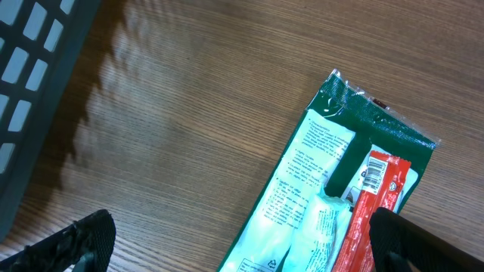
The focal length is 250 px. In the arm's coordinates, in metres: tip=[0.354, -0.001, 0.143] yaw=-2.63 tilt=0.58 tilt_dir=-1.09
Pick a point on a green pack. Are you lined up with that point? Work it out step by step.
Green pack: pixel (350, 125)
Going straight down, the gripper lands at: (238, 188)
Offset right in the image ≈ 0.114 m
Offset up in the image ≈ 0.064 m
Image right, in the arm's axes = (cos(yaw), sin(yaw)) = (cos(-2.63), sin(-2.63)) = (-0.872, -0.490)
Image up, in the arm's axes = (-sin(yaw), cos(yaw)) = (0.490, -0.872)
Move = offset right × image right + offset up × image up = 0.114 × (-0.872, -0.490) + 0.064 × (0.490, -0.872) = (-0.068, -0.112) m
New position = tip + move = (0.354, -0.001) + (-0.068, -0.112) = (0.286, -0.113) m
Length of the move = √((-0.068)² + (-0.112)²) = 0.131 m
Lined up (within 0.02 m)? 0.131 ≥ 0.02, so no
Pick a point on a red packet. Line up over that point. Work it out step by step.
Red packet: pixel (383, 182)
Going straight down, the gripper lands at: (238, 188)
Offset right in the image ≈ 0.140 m
Offset up in the image ≈ 0.008 m
Image right, in the arm's axes = (cos(yaw), sin(yaw)) = (cos(-2.63), sin(-2.63)) = (-0.872, -0.490)
Image up, in the arm's axes = (-sin(yaw), cos(yaw)) = (0.490, -0.872)
Move = offset right × image right + offset up × image up = 0.140 × (-0.872, -0.490) + 0.008 × (0.490, -0.872) = (-0.118, -0.076) m
New position = tip + move = (0.354, -0.001) + (-0.118, -0.076) = (0.236, -0.077) m
Length of the move = √((-0.118)² + (-0.076)²) = 0.140 m
Already lined up (within 0.02 m)? 0.140 ≥ 0.02, so no
